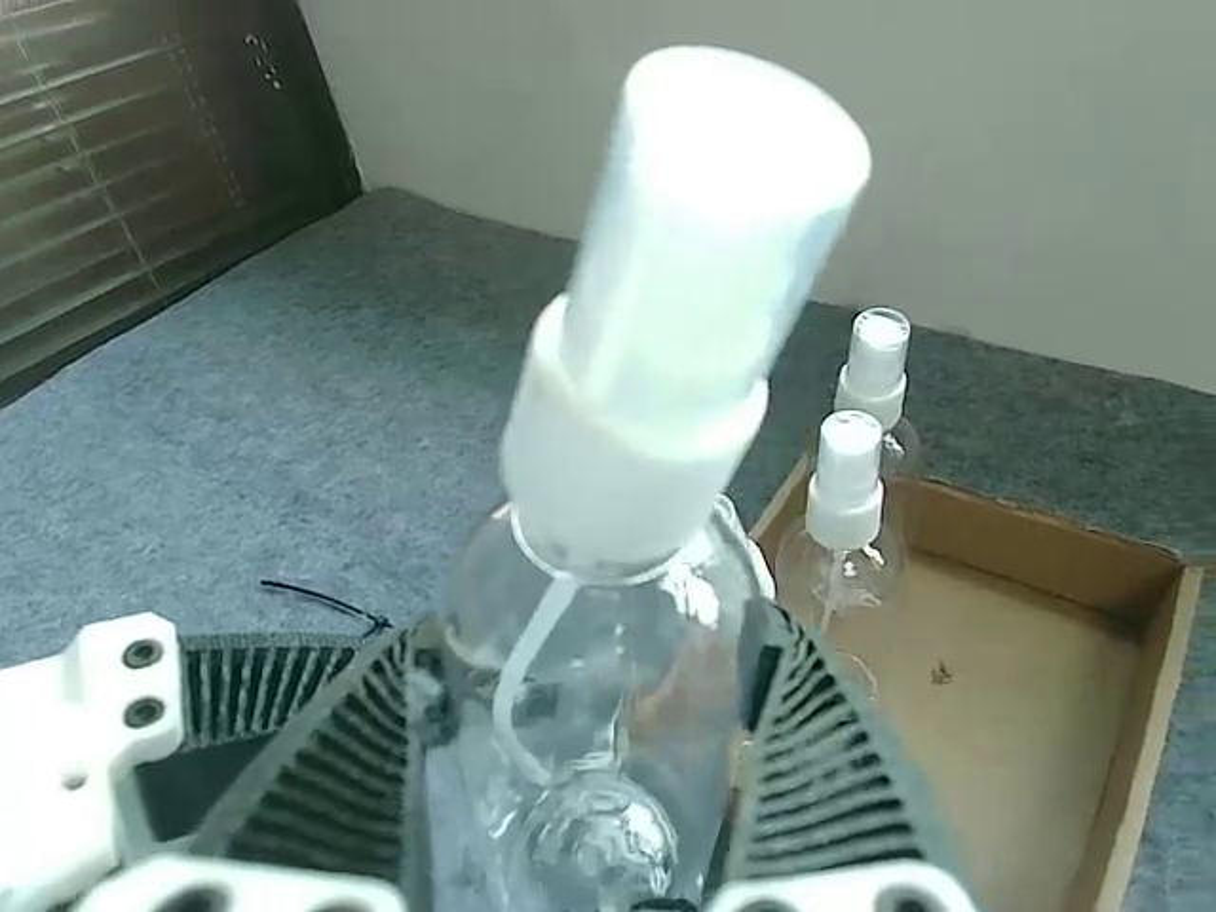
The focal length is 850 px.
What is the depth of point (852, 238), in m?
0.496
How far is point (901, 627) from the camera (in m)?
0.366
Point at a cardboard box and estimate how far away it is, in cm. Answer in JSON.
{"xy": [1032, 650], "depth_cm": 34.8}
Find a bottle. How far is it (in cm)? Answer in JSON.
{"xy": [838, 555], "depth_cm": 27.1}
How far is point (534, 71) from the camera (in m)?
0.558
